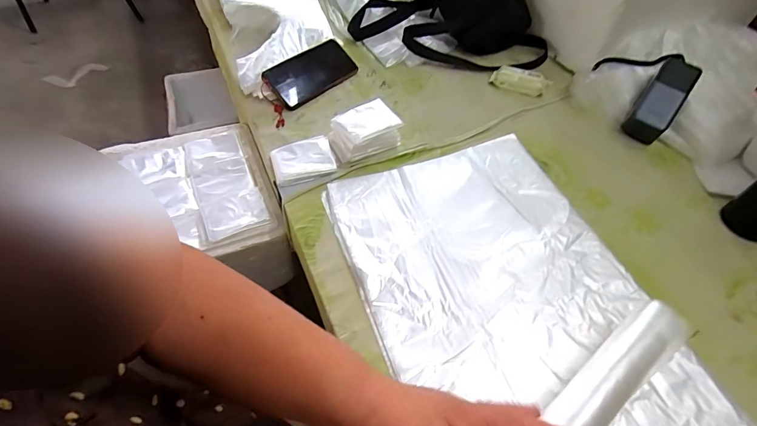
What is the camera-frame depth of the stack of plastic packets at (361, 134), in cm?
56.8
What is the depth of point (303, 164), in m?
0.542
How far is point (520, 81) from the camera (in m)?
0.673
